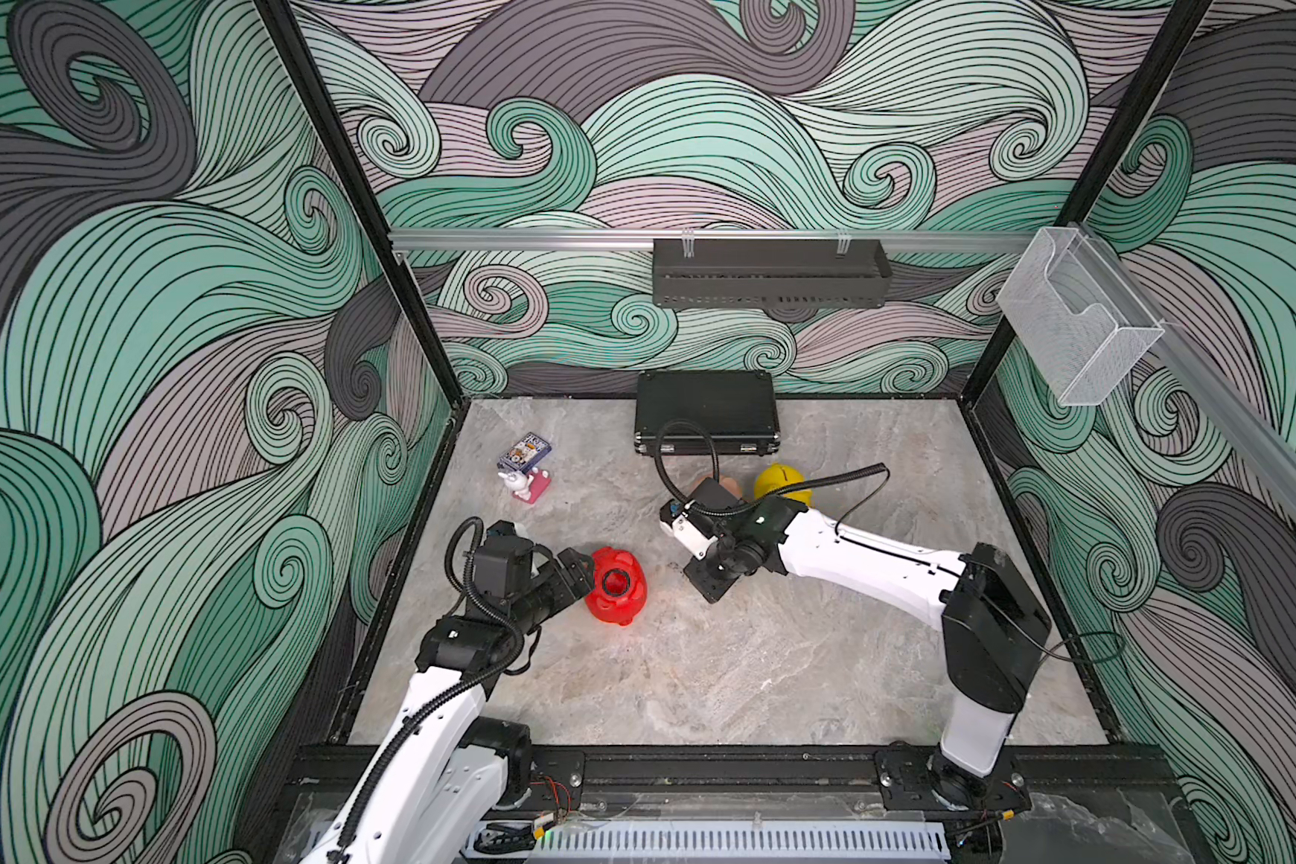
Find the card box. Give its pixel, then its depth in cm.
(531, 449), 112.2 cm
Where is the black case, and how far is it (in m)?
(702, 412), 1.145 m
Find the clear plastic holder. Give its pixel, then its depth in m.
(1074, 317), 0.806 m
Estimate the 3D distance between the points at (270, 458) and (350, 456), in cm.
16.9
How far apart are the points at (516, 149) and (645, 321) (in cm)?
39.5
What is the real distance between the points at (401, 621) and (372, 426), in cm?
34.4
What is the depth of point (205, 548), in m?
0.634
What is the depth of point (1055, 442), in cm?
100.3
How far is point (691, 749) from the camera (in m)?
0.786
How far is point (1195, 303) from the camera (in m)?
0.727
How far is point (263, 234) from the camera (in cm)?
71.8
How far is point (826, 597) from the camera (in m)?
0.930
